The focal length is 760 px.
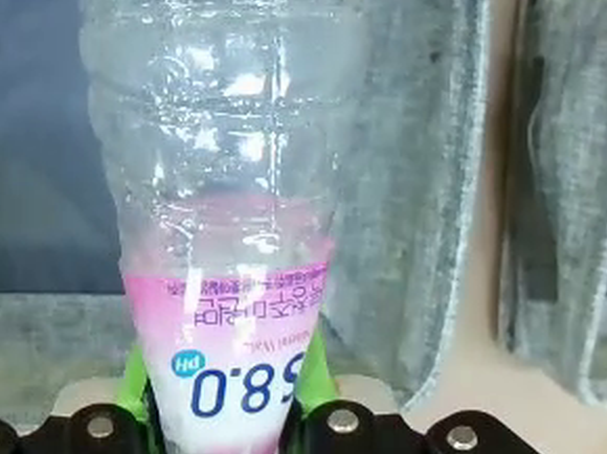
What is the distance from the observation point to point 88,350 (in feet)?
1.158

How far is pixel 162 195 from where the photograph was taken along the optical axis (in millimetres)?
110

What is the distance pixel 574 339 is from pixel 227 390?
0.284 meters

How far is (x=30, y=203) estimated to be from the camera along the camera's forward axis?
33.1 centimetres

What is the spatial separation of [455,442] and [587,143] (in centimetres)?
25.8

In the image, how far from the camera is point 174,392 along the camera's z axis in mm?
116

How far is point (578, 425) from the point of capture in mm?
480

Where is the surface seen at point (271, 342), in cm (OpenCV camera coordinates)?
(-0.5, 1.8, 11.6)

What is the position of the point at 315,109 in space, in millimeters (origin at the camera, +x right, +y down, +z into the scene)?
(2, -17, 111)

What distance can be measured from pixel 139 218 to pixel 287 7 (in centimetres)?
3.8

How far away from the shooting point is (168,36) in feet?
0.341

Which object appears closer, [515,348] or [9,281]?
[9,281]

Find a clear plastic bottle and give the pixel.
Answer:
[218,130]

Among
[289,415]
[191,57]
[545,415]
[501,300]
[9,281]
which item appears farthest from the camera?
[545,415]

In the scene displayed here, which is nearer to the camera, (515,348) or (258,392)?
(258,392)

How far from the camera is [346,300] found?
1.245 feet

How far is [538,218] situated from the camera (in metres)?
0.382

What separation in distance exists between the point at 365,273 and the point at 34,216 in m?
0.162
